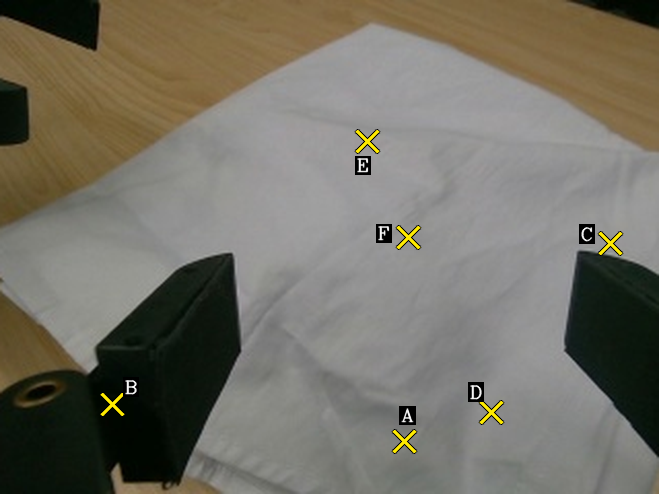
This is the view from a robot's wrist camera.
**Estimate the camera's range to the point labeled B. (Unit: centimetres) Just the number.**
6.6

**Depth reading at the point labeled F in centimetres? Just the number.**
21.0

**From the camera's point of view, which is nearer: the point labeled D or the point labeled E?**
point labeled D

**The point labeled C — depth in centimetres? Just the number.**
21.7

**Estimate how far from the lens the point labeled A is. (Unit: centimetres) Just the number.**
17.2

